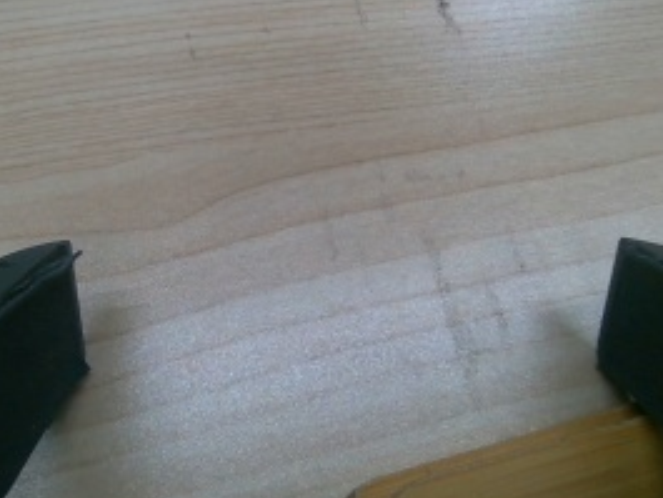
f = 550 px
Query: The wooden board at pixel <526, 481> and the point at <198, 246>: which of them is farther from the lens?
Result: The point at <198, 246> is further away.
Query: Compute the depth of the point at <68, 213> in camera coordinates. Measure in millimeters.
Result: Estimated at 108 millimeters.
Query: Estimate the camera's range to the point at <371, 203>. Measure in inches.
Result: About 4.5 inches from the camera.
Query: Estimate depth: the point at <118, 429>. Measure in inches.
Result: I'd estimate 3.6 inches.
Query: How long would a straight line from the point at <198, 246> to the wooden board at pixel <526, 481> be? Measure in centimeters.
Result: Around 7.0 centimeters, point to point.
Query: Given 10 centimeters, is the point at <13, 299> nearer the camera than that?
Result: Yep.
